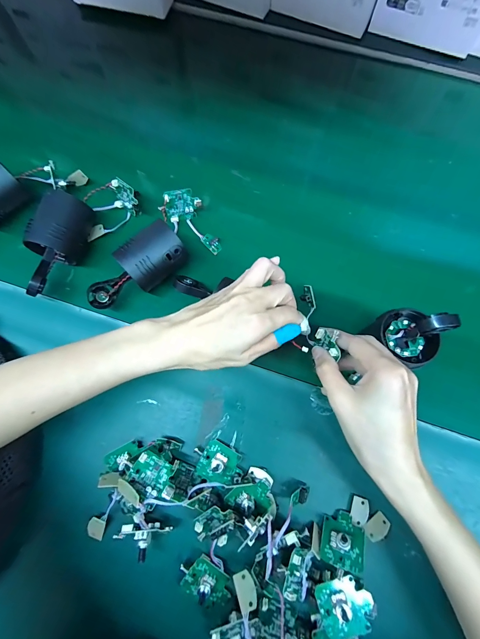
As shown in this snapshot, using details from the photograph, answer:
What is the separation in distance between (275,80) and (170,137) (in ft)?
0.90

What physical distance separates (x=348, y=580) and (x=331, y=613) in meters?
0.03

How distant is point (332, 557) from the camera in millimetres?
254

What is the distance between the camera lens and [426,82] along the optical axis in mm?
495

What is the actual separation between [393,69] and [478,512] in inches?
25.31

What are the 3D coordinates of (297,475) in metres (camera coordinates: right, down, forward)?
(0.058, 0.157, 0.290)

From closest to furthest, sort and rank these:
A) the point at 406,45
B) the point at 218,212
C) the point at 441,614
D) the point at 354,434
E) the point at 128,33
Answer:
the point at 354,434 → the point at 441,614 → the point at 406,45 → the point at 128,33 → the point at 218,212

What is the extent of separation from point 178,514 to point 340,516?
157 millimetres

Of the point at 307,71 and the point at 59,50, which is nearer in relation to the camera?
the point at 307,71

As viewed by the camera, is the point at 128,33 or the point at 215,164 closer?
the point at 128,33

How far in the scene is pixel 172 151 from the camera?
725mm

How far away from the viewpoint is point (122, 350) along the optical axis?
0.746ft

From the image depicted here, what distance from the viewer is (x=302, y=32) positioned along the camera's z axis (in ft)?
1.54

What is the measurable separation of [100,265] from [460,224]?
4.914ft

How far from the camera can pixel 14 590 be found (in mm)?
264

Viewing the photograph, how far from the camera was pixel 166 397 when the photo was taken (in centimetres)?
30.4

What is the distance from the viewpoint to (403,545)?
27.2cm

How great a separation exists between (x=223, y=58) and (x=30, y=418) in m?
0.65

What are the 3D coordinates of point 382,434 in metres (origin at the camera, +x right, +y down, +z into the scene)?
(0.104, 0.083, 0.209)

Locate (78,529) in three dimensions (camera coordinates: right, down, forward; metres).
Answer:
(-0.152, 0.199, 0.272)

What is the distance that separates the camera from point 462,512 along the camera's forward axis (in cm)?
28.1

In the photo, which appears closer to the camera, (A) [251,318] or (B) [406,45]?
(A) [251,318]

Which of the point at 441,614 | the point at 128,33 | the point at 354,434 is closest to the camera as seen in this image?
the point at 354,434
